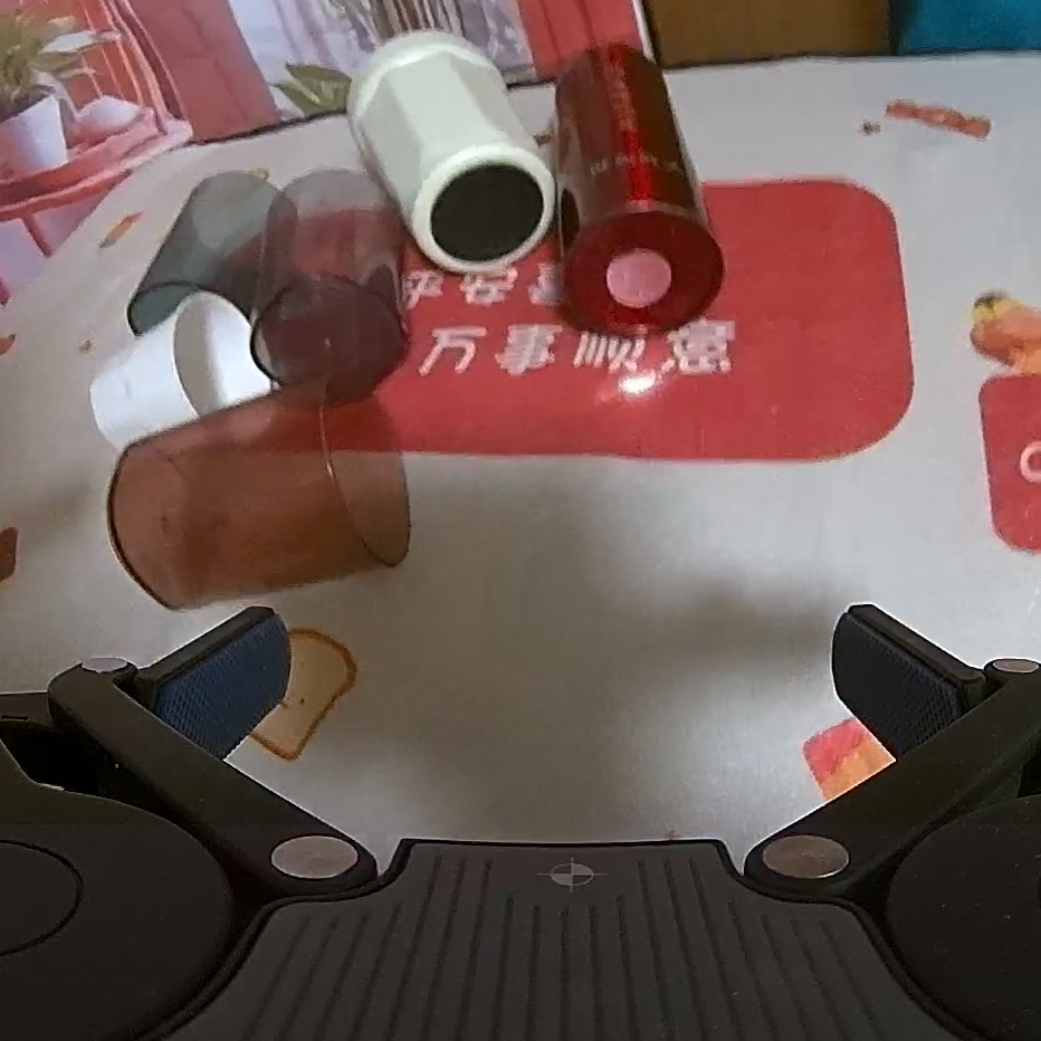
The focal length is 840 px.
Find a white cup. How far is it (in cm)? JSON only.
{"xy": [446, 162], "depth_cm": 33.7}
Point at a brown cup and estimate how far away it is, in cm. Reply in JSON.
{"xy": [256, 508], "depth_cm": 24.3}
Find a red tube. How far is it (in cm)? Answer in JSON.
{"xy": [630, 196], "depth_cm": 29.8}
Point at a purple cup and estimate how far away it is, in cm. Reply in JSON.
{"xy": [334, 296], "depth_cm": 31.1}
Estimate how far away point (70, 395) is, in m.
0.41
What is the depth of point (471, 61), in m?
0.41
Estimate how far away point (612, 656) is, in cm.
23.7
